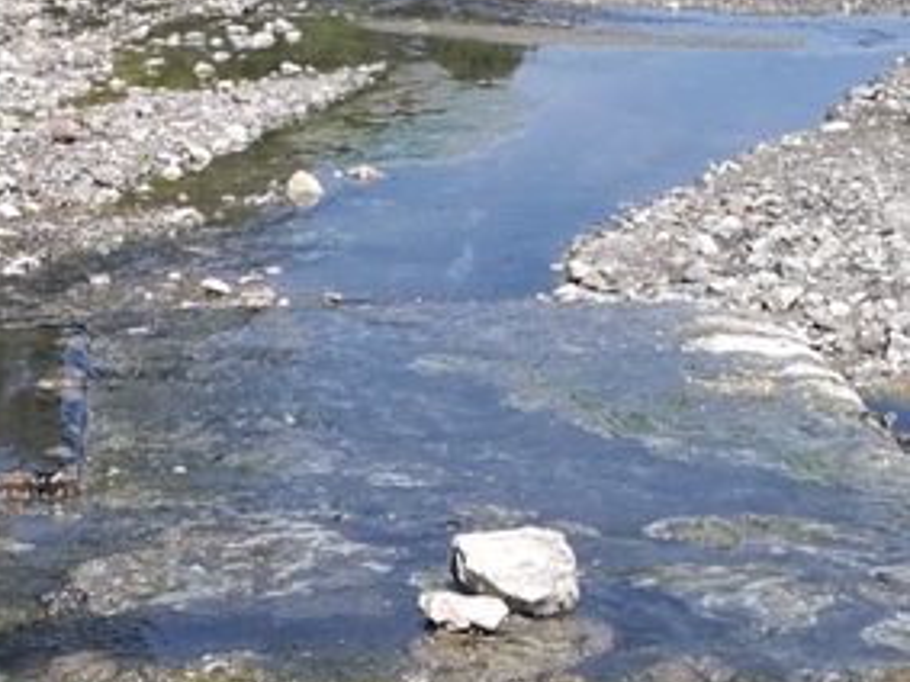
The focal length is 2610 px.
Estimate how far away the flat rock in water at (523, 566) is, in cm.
499.2
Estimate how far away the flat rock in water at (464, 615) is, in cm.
492.2
